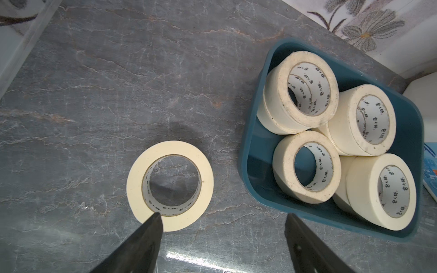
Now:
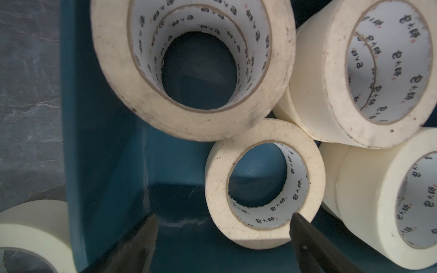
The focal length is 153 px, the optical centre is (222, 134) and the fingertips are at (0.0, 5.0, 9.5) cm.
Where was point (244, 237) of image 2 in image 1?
[299, 191]
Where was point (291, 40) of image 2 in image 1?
[337, 98]
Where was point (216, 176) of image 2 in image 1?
[290, 152]
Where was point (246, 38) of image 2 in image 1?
[312, 93]
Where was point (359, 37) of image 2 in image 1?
[358, 107]
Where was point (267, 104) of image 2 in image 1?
[327, 119]
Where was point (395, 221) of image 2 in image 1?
[377, 194]
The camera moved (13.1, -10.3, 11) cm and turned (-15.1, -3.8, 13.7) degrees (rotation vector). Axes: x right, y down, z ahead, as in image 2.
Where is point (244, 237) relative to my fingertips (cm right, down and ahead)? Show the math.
Same point in image 1: (299, 191)
Lens distortion: small
Without the rotation = (299, 191) rotated by (15.1, 3.8, -13.7) degrees = (315, 129)
Shift in y = 129 - 237 = -108 px
Pixels from centre = 129 - 134 = -5 px
Depth = (focal length · move down - pixels from centre · move ahead) / shift = (153 · (-10.3) - (-5) · 11) / (-108) = (-1575.9 - (-55)) / (-108) = -1520.9 / (-108) = 14.1 cm
Right of the camera ≈ 2.1 cm
Down from the camera ≈ 8.9 cm
Offset = (right, down, depth) - fingertips = (2.1, 8.9, 14.1) - (0.0, 5.0, 9.5) = (2.1, 3.9, 4.6) cm
Between the fingers? no
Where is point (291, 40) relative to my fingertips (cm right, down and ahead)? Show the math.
Same point in image 1: (337, 98)
Lens distortion: small
Without the rotation = (337, 98) rotated by (15.1, 3.8, -13.7) degrees = (352, 14)
Shift in x = 352 - 291 = 61 px
Pixels from centre = 352 - 222 = 130 px
Depth = (focal length · move right - pixels from centre · move ahead) / shift = (153 · 13.1 - 130 · 11) / 61 = (2004.3 - 1430) / 61 = 574.3 / 61 = 9.4 cm
Right of the camera ≈ 4.3 cm
Down from the camera ≈ -5.4 cm
Offset = (right, down, depth) - fingertips = (4.3, -5.4, 9.4) - (0.0, 5.0, 9.5) = (4.3, -10.4, -0.1) cm
Between the fingers? no
